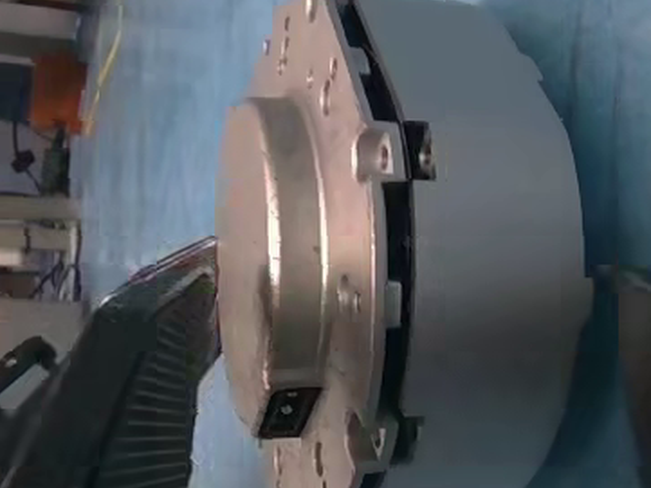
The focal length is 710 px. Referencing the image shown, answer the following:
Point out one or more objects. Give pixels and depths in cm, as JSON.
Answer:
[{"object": "motor housing", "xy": [476, 298], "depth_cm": 9.0}]

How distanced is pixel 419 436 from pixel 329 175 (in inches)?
1.44

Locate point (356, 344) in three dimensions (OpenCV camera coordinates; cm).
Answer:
(0.4, 1.3, 9.0)

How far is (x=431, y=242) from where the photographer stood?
88mm

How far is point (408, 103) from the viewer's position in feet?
0.308

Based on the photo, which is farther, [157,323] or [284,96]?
[284,96]

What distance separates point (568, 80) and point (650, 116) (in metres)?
0.018

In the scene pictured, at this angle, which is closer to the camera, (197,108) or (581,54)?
(581,54)

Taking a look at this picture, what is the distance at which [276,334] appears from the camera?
0.096 m

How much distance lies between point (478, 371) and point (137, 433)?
4.4cm

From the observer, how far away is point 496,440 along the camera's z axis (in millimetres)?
98

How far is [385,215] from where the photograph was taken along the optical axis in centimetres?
8.8

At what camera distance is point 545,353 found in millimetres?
94

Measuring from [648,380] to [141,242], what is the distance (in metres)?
0.475

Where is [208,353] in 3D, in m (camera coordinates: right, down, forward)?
(-0.016, 0.015, 0.099)

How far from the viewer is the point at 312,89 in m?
0.105

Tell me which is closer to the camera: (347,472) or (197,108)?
(347,472)

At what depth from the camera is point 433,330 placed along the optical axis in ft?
0.292
